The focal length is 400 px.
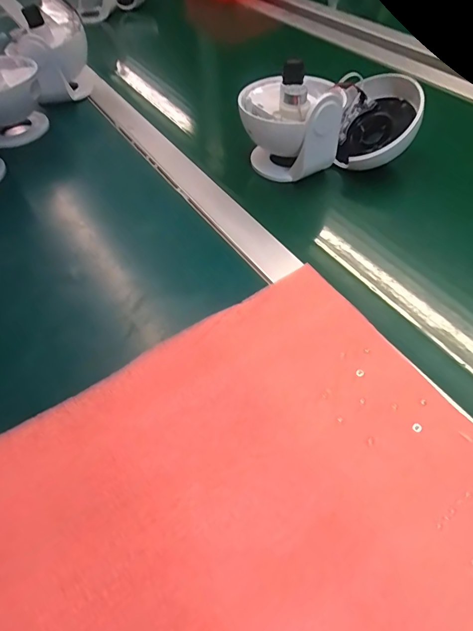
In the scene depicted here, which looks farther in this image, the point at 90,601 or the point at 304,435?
the point at 304,435

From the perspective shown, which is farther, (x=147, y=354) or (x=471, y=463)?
(x=147, y=354)

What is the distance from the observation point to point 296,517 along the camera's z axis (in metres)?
0.243

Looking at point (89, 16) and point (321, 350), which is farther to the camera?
point (89, 16)

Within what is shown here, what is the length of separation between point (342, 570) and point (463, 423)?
12.3cm

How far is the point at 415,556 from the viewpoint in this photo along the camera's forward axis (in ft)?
0.751

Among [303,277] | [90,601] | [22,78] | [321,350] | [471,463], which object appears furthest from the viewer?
[22,78]

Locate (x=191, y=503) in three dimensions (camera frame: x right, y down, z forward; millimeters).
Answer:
(-28, 119, 252)

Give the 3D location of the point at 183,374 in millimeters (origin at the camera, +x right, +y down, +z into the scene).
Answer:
(-41, 45, 308)

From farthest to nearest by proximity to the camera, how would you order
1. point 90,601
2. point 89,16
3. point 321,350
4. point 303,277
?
1. point 89,16
2. point 303,277
3. point 321,350
4. point 90,601

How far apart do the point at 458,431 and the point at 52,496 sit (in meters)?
0.271

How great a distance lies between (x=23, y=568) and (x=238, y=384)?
0.173 m

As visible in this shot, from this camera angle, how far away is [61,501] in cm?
25.9

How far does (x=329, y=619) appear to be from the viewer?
0.213 m

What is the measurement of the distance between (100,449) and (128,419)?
0.026 metres

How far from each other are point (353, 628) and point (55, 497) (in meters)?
0.193

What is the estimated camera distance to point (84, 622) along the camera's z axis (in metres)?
0.220

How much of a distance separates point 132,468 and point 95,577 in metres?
0.063

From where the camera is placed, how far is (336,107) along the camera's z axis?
0.410 meters

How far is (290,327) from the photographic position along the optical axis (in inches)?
12.98

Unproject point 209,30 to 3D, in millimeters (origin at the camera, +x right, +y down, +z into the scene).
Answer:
(-71, -759, 1058)

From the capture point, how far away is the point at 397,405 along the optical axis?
0.282 m

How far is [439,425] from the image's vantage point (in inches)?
10.62
